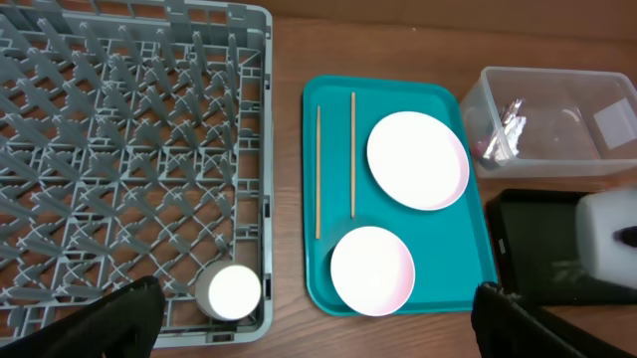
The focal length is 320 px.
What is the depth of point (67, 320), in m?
0.066
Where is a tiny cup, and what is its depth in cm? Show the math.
Position in the image: (234, 291)
Opposite edges: (195, 290), (261, 290)
Apparent span = 261 - 195 = 66 px
Real span ≈ 7.6 cm
Distance from the camera = focal length · real span / apparent span = 320 · 7.6 / 66 = 36.8 cm
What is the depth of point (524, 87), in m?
0.613
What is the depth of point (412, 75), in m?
0.651
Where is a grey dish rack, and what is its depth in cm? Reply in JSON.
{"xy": [100, 149], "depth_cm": 47.2}
